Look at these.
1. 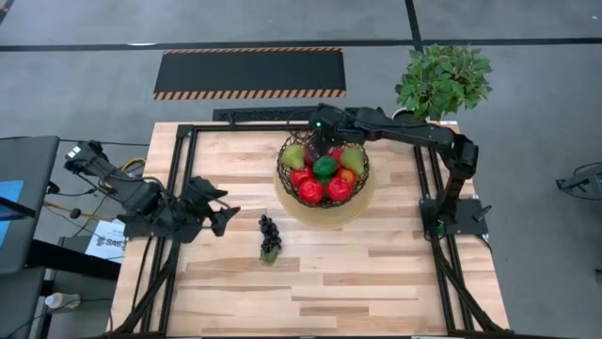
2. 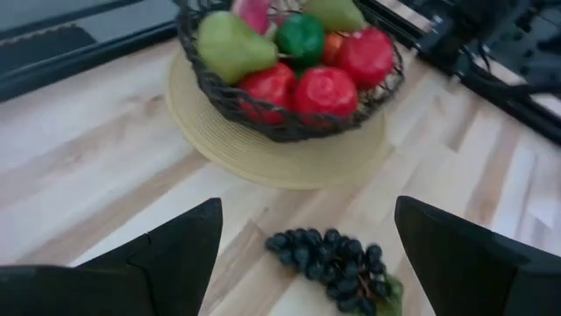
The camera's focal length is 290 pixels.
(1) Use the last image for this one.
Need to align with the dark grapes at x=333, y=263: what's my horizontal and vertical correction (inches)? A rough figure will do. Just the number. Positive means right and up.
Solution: 2, -6
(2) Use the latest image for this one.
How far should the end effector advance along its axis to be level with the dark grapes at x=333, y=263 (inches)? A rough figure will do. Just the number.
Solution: 6
